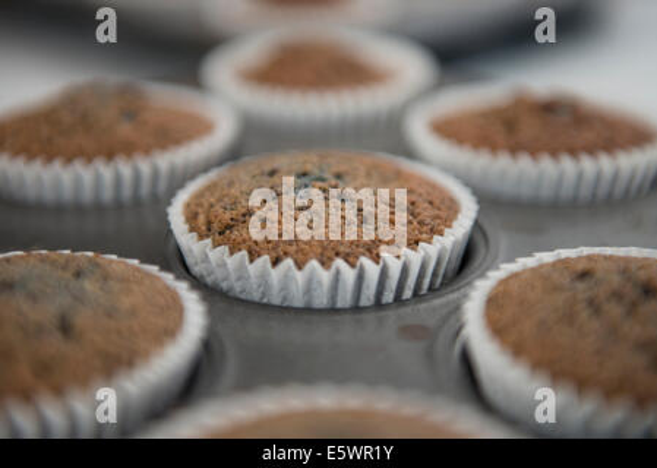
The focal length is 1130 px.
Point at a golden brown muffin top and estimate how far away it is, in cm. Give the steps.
Location: (322, 174)
Edges: (185, 206), (457, 204)
Apparent size = √((457 − 185)² + (206 − 204)²) = 272 px
Physical size ≈ 6.3 cm
Distance from the camera = focal length × physical size ÷ apparent size = 1130 × 6.3 ÷ 272 = 26.2 cm
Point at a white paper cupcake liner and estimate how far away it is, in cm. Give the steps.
Location: (324, 401)
Edges: (139, 436), (505, 427)
Apparent size = √((505 − 139)² + (436 − 427)²) = 366 px
Physical size ≈ 6.6 cm
Distance from the camera = focal length × physical size ÷ apparent size = 1130 × 6.6 ÷ 366 = 20.4 cm
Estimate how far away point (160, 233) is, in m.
0.273
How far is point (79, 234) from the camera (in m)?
0.272
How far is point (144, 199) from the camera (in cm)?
29.0
